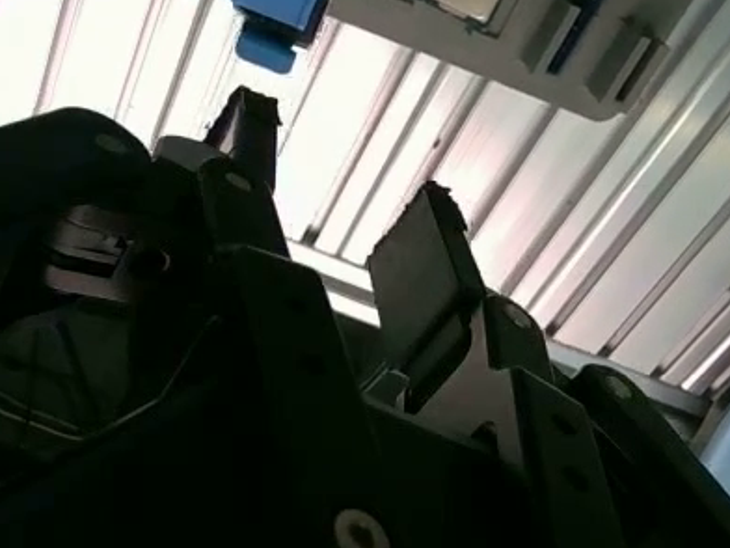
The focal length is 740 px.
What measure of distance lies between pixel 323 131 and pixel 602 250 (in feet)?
0.571

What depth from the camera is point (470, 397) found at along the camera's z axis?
0.110m

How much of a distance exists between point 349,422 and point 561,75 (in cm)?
32.0

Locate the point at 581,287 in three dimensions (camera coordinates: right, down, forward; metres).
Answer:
(0.126, 0.008, 0.451)

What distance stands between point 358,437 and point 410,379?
53 mm

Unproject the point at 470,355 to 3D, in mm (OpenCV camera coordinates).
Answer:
(16, 12, 118)

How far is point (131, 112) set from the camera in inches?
14.72

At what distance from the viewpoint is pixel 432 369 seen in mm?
126

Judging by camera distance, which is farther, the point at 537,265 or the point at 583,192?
the point at 537,265

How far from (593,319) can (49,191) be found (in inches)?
16.35

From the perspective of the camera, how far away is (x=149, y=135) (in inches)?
15.02

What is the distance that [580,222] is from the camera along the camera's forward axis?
42.3cm

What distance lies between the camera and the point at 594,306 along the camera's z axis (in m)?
0.458

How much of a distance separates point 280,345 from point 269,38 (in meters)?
0.134

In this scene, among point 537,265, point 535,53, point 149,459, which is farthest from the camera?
point 537,265

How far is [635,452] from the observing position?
111 millimetres

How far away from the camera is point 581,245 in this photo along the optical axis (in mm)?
432

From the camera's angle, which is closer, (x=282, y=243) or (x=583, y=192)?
(x=282, y=243)

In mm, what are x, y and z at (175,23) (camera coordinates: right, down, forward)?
(-92, -123, 348)

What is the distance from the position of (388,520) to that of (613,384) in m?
0.063

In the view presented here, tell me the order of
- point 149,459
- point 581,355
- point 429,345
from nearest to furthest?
point 149,459, point 429,345, point 581,355

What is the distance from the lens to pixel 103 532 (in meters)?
0.063

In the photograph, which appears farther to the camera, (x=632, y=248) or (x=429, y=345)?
(x=632, y=248)
